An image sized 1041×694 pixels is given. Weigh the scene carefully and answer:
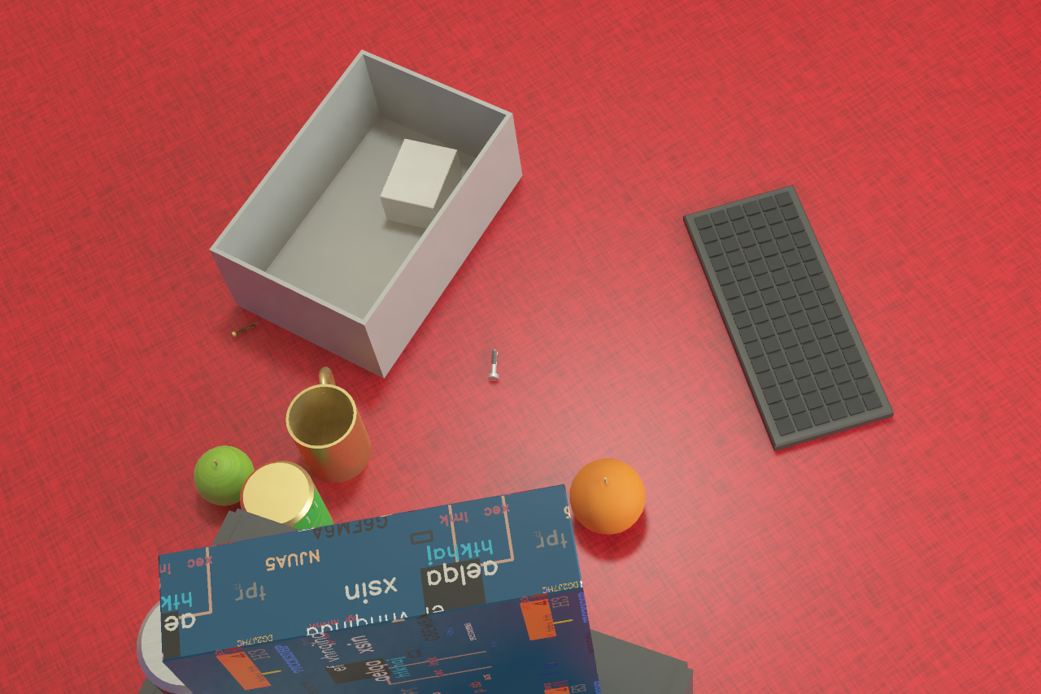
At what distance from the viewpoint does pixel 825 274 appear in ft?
5.641

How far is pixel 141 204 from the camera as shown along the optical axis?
1865 millimetres

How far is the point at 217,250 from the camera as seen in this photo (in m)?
1.680

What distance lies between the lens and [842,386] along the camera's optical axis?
165.0 cm

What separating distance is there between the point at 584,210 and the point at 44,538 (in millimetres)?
693

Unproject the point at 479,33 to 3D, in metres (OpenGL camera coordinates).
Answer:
(-0.051, 0.386, -1.941)

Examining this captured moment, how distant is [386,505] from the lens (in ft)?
5.421

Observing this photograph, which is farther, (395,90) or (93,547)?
(395,90)

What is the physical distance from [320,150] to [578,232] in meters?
0.308

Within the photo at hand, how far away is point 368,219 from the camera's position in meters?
1.822

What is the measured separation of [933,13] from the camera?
1891 millimetres

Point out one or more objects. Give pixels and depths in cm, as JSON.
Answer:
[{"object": "box", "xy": [420, 183], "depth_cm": 177.9}, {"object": "bolt", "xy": [494, 367], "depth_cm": 170.8}]

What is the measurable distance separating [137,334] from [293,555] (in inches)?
42.94

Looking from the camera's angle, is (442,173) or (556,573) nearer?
(556,573)

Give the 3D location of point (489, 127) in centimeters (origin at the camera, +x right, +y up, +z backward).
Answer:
(-3.5, 24.7, -177.2)

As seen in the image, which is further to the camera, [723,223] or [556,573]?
[723,223]

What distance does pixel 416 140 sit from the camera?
1869mm

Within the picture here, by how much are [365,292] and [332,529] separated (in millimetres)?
1039
